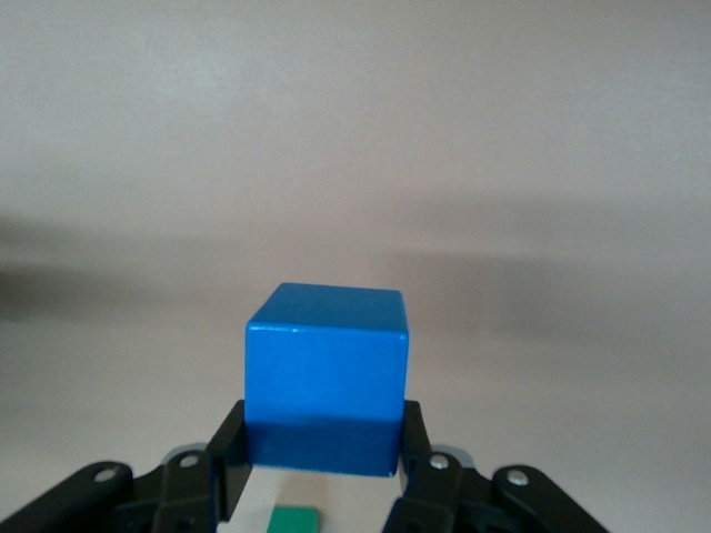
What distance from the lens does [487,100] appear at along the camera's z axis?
1.132 ft

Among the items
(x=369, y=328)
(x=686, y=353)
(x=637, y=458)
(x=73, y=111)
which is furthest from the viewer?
(x=637, y=458)

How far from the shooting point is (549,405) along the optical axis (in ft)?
1.403

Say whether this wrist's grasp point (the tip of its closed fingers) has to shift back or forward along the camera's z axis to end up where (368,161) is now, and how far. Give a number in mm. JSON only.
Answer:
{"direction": "forward", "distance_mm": 200}

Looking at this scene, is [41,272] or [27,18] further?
[41,272]

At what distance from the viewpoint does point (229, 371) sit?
0.433m

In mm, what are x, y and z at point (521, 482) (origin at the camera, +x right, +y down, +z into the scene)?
(39, 52, 103)

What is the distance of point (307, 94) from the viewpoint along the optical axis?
350 mm

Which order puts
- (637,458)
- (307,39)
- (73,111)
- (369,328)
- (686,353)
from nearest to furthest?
(369,328) < (307,39) < (73,111) < (686,353) < (637,458)

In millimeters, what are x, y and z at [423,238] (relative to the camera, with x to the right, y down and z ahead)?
(58, -27, 382)

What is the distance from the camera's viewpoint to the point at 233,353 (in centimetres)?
42.6

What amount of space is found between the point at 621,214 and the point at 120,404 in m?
0.522

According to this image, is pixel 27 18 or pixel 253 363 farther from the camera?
pixel 27 18

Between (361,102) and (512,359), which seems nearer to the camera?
(361,102)

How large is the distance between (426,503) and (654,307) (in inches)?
15.54

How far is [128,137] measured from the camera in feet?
1.204

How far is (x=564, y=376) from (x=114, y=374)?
45.4 centimetres

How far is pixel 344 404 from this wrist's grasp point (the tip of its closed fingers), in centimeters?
3.4

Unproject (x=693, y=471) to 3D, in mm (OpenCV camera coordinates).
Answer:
(348, 211, 443)

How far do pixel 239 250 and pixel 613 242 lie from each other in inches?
13.14

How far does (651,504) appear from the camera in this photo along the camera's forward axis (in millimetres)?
459

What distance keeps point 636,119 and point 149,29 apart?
39.8 centimetres

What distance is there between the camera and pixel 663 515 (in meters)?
0.462

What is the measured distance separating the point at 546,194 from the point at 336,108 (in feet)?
0.629

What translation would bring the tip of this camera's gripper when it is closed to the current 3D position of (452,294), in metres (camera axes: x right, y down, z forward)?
(0.098, -0.035, 0.233)

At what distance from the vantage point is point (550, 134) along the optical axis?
0.350 m

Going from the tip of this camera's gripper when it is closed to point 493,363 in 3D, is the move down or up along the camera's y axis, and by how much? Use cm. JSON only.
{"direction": "down", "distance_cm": 3.3}
